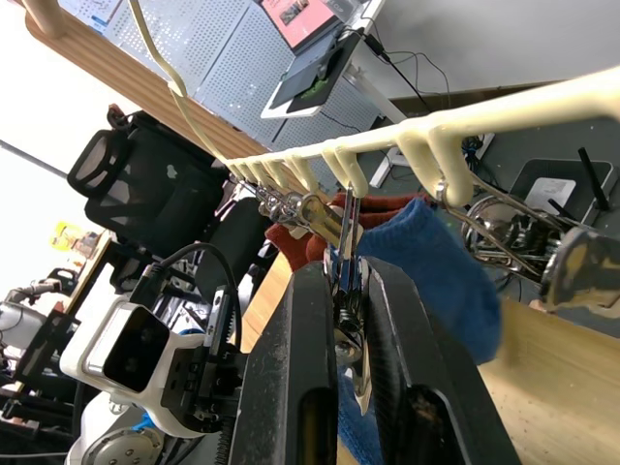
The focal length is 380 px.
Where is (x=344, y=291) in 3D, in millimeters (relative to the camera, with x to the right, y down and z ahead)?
(8, 15, 94)

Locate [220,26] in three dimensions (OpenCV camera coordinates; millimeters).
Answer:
(-374, -848, 1553)

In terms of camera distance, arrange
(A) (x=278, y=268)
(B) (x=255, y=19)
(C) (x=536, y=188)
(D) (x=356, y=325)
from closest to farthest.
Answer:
1. (D) (x=356, y=325)
2. (A) (x=278, y=268)
3. (C) (x=536, y=188)
4. (B) (x=255, y=19)

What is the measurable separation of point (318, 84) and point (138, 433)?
1.042m

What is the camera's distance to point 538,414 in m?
0.277

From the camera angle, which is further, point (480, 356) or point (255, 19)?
point (255, 19)

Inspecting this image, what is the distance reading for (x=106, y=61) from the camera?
446 mm

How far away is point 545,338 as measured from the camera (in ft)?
0.970

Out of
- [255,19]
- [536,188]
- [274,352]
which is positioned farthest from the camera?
[255,19]

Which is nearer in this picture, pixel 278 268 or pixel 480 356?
pixel 480 356

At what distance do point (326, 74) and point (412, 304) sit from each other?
1.132 m

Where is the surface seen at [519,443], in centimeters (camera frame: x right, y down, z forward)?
(15.4, 15.6, 27.8)

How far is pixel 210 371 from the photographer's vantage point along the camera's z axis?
0.230 metres

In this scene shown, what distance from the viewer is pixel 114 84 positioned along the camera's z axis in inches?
18.20

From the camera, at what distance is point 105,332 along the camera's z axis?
212mm

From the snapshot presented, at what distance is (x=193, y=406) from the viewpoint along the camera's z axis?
0.227 m

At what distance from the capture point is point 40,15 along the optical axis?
40.5 centimetres

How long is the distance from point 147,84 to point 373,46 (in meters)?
0.754

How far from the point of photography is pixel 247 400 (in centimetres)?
6.0

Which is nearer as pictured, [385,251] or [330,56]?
[385,251]

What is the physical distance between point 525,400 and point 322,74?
1023mm

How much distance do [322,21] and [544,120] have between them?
1.371m
